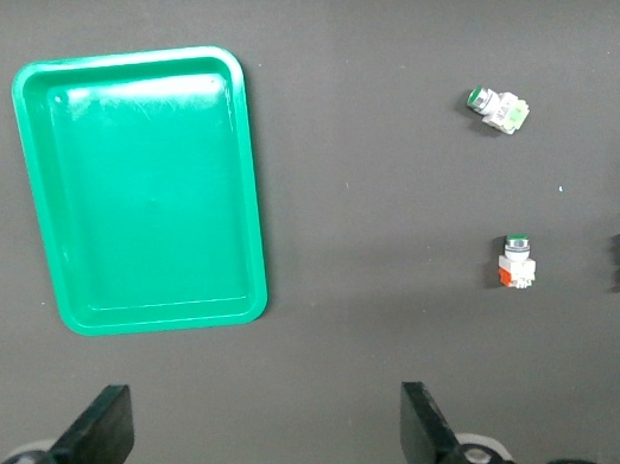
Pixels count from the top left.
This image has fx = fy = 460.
Q1. Camera distance of point (209, 180) in m? Digits only.
A1. 0.566

Q2. If I'm looking through this camera, how far away is point (278, 7) in m? Digits only.
A2. 0.527

Q3. Is point (361, 437) nearer to the point the photo was taken from than point (209, 30)? Yes or no?
A3. No.

Q4. Give me the range from the camera to point (448, 387). (in m) Digits only.
A4. 0.640

